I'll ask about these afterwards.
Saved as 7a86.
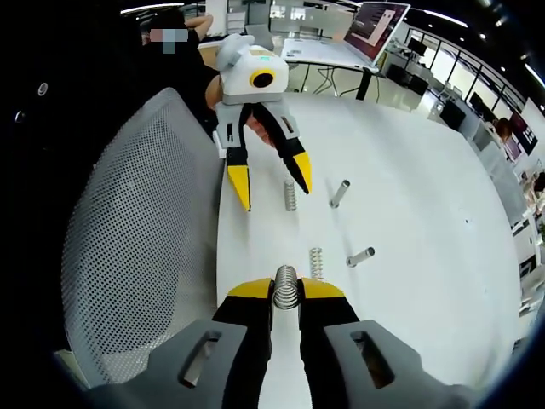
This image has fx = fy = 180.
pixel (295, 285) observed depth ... 11.1 centimetres
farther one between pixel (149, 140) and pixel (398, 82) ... pixel (398, 82)
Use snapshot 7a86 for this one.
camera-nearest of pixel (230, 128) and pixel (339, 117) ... pixel (230, 128)
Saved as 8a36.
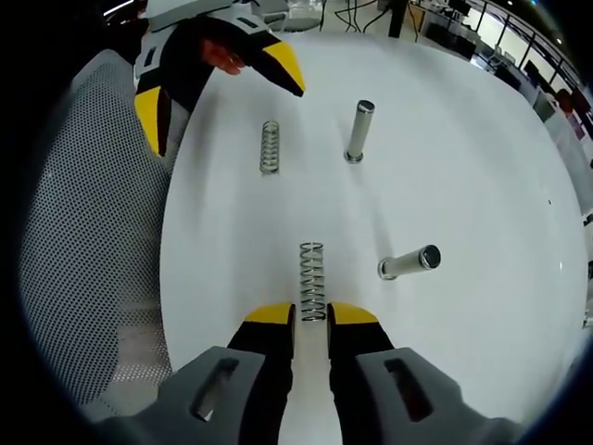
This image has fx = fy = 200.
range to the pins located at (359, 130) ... 12.7 centimetres
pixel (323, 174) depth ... 15.7 centimetres
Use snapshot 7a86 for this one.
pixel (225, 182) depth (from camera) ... 29.9 centimetres
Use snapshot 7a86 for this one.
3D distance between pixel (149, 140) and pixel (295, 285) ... 22.7 centimetres
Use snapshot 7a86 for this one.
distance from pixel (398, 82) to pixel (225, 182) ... 518.7 centimetres
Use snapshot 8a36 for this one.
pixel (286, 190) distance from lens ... 15.4 centimetres
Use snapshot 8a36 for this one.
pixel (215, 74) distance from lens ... 24.5 centimetres
